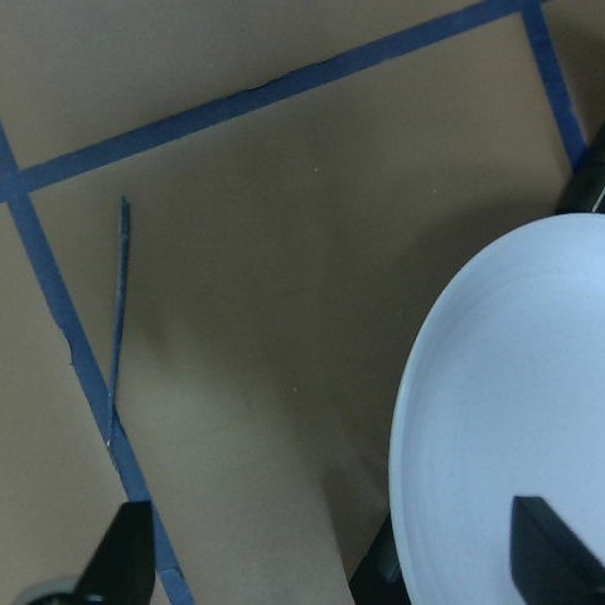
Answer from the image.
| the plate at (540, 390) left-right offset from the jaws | 0.096 m right |
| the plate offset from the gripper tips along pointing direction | 0.089 m |
